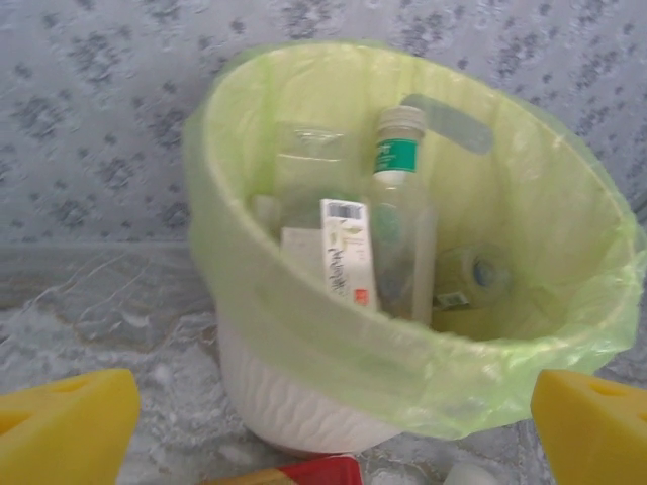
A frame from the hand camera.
distance camera to the spot at pixel <77, 287>	17.4 in
measured depth of the spot at pixel <475, 225>	14.3 in
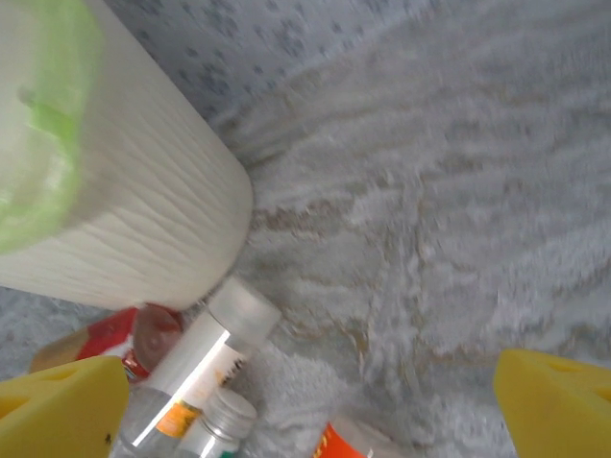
distance camera to the spot at pixel <427, 159>	13.8 in
measured depth of the spot at pixel <331, 84>	17.8 in
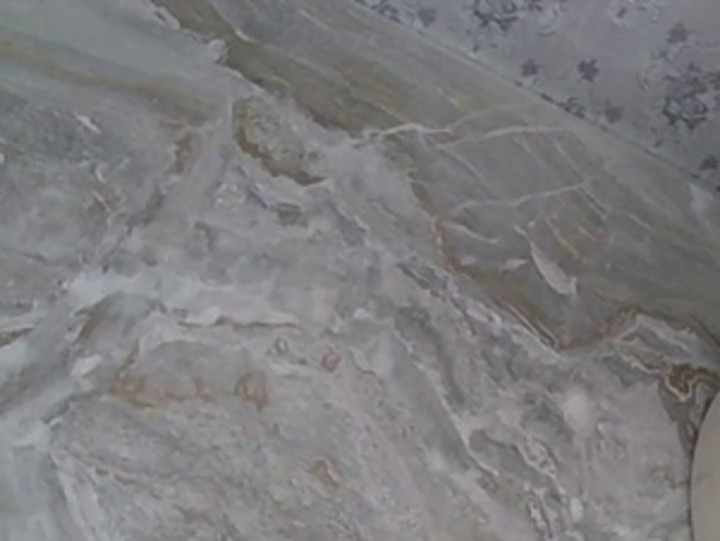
distance camera to the spot at pixel <151, 535>	13.3 in
measured depth of the spot at pixel <178, 20>	18.3 in
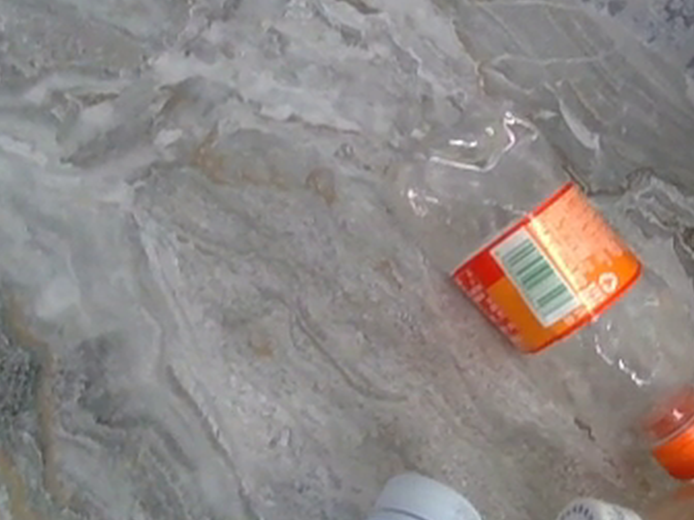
distance camera to the spot at pixel <331, 120>	13.2 in
measured depth of the spot at pixel <364, 481>	10.6 in
